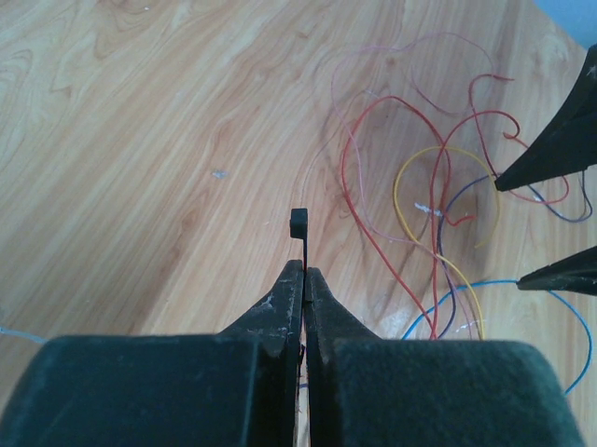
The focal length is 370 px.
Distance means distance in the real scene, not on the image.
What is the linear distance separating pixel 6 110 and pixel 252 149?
0.13 meters

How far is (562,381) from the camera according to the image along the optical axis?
0.29 metres

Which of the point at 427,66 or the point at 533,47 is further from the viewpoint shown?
the point at 533,47

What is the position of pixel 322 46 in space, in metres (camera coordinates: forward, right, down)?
(0.285, 0.014, -0.142)

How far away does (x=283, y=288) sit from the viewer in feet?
0.38

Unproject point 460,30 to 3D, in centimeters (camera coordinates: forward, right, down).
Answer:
(37.4, 16.2, -20.4)

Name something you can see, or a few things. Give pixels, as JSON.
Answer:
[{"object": "zip tie", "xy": [298, 224]}]

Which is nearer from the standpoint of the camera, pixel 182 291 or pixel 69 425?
pixel 69 425

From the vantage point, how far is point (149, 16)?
22.9cm

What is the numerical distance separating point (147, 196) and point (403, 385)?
0.634ft

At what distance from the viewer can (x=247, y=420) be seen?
38 millimetres

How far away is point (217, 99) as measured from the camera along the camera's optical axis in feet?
0.76

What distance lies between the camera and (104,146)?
19.6 centimetres

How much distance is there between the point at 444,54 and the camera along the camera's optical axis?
350 millimetres

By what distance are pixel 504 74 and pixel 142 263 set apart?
401 millimetres

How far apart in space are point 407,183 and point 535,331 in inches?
6.41

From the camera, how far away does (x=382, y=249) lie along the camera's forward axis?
0.831ft
